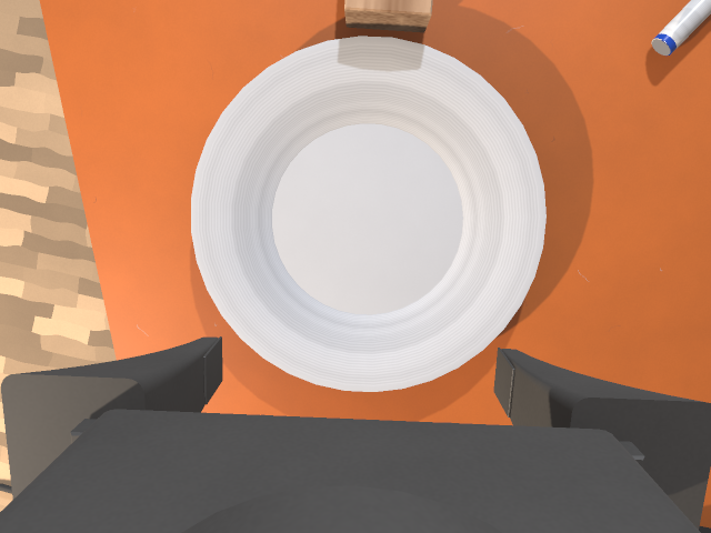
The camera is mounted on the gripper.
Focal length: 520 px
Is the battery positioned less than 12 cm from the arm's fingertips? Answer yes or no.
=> no
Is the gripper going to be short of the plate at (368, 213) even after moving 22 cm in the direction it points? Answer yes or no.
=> no
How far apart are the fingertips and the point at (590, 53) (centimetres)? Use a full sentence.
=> The straight-line distance between the gripper tips and the point at (590, 53) is 19.0 cm.
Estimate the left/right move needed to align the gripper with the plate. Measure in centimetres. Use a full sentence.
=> The left-right offset of the plate with respect to the end effector is 0.3 cm right.
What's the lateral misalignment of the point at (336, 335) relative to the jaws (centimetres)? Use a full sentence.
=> The side-to-side move that centers the gripper on the point at (336, 335) is 1.3 cm left.
